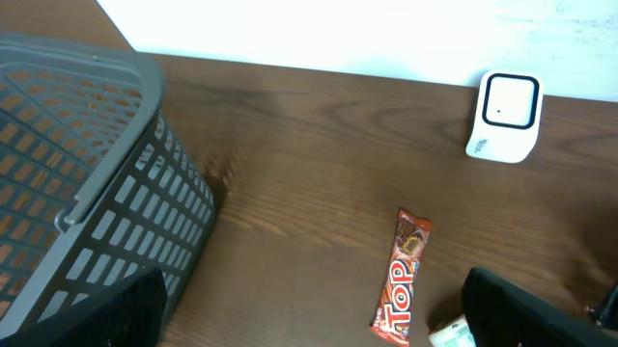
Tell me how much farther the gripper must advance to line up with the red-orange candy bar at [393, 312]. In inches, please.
8.7
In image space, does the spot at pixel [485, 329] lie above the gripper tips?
no
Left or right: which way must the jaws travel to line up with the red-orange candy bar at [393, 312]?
right
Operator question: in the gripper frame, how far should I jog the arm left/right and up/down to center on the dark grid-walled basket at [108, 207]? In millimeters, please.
left by 180, down by 77
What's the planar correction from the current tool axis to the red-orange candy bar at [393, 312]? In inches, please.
right by 4.3, down by 10.8
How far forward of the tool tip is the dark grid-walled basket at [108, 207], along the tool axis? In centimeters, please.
16.4
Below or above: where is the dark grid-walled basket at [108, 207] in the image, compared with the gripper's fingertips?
above
